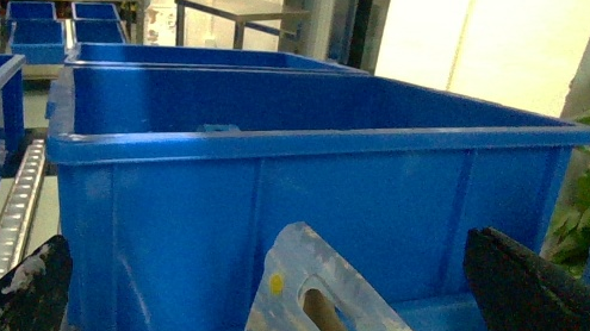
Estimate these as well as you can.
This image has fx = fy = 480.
Operator: Tell me the sideways offset of the blue bins near (316,189) relative to the end effector. I need it in centimeters.
Robot: 5.7 centimeters right
Operator: Advance the TCP 32 centimeters along its approach direction: would it remain short of the blue bins near (316,189)?
Robot: no
